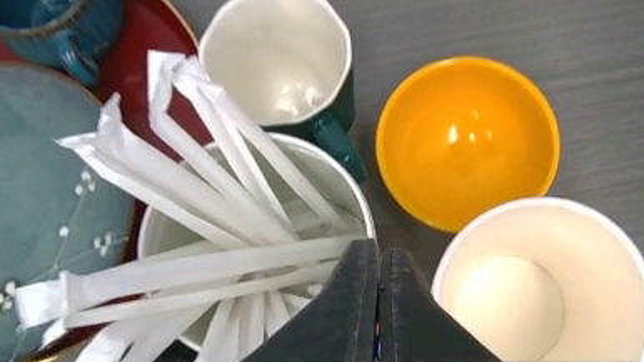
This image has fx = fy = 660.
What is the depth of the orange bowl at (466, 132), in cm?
40.5
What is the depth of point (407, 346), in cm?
8.8
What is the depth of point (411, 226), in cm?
44.4
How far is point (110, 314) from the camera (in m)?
0.249
